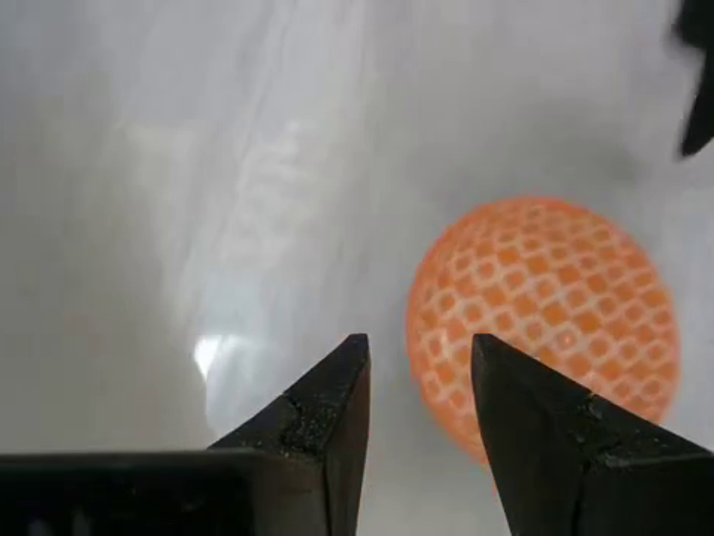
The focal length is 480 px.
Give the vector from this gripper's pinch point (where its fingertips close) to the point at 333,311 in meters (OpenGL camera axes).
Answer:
(-0.027, -0.003, -0.146)

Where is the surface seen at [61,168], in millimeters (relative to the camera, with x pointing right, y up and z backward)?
(-159, 53, -265)

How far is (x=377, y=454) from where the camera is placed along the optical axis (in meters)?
0.238

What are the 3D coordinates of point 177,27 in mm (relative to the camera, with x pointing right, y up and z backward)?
(-107, 144, -292)

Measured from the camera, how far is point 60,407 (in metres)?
0.235

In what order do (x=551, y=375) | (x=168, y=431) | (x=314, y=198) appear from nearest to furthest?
(x=551, y=375), (x=168, y=431), (x=314, y=198)

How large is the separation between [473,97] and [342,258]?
0.133 m

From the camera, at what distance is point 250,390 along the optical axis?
0.242 m

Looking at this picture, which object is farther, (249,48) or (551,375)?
(249,48)

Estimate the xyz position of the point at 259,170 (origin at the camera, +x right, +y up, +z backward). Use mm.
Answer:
(-54, 55, -272)

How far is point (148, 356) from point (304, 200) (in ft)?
0.374

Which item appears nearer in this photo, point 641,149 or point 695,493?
point 695,493

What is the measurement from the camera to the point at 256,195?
0.881 ft

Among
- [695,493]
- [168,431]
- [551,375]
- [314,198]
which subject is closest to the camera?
[695,493]

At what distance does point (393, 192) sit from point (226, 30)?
0.143m

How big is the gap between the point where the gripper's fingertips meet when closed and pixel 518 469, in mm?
36

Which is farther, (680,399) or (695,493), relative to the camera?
(680,399)

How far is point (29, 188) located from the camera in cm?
26.1

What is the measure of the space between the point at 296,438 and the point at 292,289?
0.646ft

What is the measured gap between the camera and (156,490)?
0.117ft

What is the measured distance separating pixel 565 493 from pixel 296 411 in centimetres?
3.8

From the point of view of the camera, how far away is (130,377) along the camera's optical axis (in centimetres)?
24.0

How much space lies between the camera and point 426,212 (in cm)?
27.3

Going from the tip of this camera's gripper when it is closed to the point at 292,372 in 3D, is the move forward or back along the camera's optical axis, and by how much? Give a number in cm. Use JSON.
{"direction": "forward", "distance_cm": 13.7}

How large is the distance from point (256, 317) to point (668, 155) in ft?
0.894

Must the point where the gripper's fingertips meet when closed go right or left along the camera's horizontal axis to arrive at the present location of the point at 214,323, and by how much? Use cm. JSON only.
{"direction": "left", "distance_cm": 8.7}

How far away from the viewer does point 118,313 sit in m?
0.248
